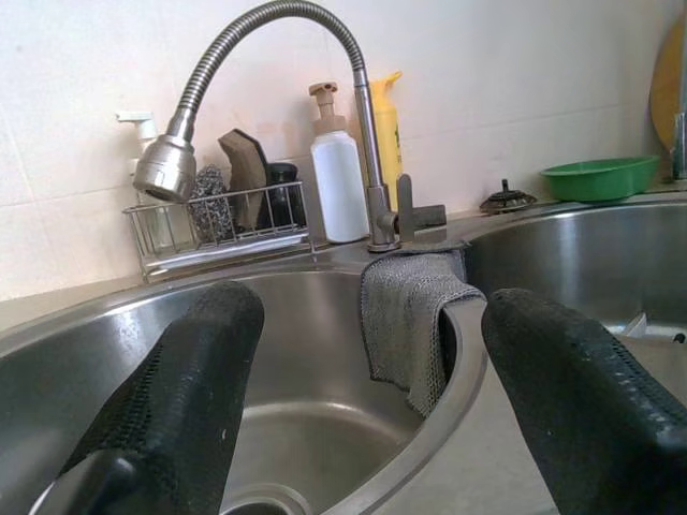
Q: The point at (447, 271) or the point at (239, 394), farther from camera?
(1) the point at (239, 394)
(2) the point at (447, 271)
A: (2)
Q: How far back from the lens is the point at (366, 227)?
(1) 563 cm
(2) 54 cm
(3) 257 cm
(4) 118 cm
A: (2)
Q: So how far is the point at (447, 271) from the point at (366, 227)?
(1) 17 cm
(2) 10 cm
A: (1)
